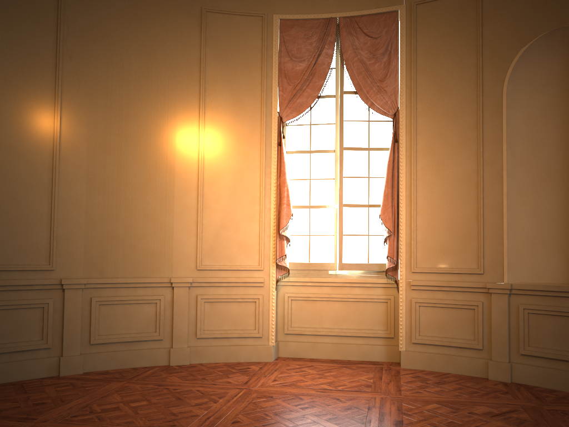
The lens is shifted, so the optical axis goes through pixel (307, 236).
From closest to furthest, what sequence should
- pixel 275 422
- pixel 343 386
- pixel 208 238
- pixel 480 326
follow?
pixel 275 422
pixel 343 386
pixel 480 326
pixel 208 238

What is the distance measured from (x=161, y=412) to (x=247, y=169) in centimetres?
271

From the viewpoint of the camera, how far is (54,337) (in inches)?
179

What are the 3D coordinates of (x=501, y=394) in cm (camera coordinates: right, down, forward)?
(159, 130, 405)

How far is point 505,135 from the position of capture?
4.60m

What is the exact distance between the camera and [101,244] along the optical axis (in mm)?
4810

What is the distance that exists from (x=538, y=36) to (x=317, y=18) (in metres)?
2.26

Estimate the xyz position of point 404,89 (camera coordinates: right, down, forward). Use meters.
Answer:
(1.01, -1.53, 5.13)

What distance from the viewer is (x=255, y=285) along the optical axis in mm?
5250

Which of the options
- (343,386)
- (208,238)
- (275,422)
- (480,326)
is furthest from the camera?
(208,238)

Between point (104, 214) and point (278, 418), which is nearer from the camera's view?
point (278, 418)

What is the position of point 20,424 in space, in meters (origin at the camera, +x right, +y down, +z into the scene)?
(-1.87, 1.23, 3.22)

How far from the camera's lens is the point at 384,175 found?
537cm

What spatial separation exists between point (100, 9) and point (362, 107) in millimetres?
2822

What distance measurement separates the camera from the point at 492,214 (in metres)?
4.65

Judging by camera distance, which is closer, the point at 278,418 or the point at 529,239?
the point at 278,418

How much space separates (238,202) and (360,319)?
1837 mm

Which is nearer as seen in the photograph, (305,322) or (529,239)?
(529,239)

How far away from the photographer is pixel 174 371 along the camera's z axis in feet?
15.5

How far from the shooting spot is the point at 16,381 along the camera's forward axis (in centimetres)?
431

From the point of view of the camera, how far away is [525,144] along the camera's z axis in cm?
473

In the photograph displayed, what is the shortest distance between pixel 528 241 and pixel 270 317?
2691 mm

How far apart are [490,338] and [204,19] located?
4.37 meters
